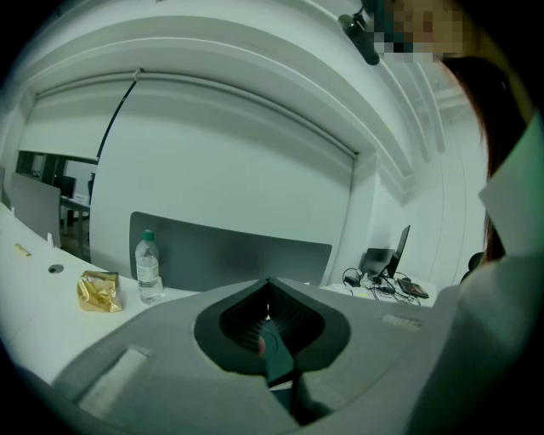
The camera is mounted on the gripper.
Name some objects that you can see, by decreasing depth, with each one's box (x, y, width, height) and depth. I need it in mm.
- black monitor: [360, 248, 34, 31]; 857 mm
- grey desk divider: [129, 212, 203, 79]; 370 mm

